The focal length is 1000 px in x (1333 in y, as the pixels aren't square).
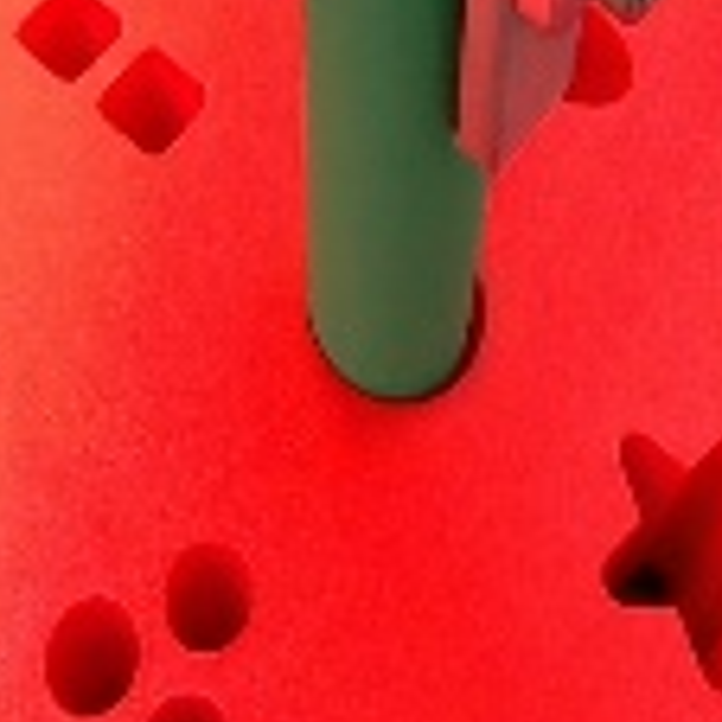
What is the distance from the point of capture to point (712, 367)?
19.9 cm

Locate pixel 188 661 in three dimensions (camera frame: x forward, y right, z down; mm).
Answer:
(168, -28, 37)

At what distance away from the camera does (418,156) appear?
0.147m

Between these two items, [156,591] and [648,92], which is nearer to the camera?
[156,591]

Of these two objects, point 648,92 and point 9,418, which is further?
point 648,92

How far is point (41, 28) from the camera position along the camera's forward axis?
22.2cm

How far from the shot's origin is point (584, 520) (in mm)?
184

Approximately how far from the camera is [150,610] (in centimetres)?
17.1

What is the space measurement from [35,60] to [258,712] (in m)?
0.124

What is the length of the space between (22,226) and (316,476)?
7.0 centimetres

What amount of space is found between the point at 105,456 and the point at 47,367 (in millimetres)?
18

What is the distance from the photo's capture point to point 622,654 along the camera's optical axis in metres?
0.176

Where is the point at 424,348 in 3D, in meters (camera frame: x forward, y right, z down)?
(0.180, 0.011, -0.002)

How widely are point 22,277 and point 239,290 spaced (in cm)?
4.2

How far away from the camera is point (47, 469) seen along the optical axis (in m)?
0.178

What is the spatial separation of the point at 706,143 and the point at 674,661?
9.1cm

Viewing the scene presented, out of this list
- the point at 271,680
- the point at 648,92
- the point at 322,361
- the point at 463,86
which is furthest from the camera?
the point at 648,92

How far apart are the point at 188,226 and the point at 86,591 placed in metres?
0.058

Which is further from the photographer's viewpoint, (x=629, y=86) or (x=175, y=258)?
(x=629, y=86)

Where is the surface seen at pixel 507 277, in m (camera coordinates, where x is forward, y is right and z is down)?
(0.203, 0.030, -0.013)

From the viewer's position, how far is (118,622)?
173mm

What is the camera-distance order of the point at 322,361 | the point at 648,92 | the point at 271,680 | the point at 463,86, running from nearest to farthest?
the point at 463,86
the point at 271,680
the point at 322,361
the point at 648,92

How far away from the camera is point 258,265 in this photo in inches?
7.80
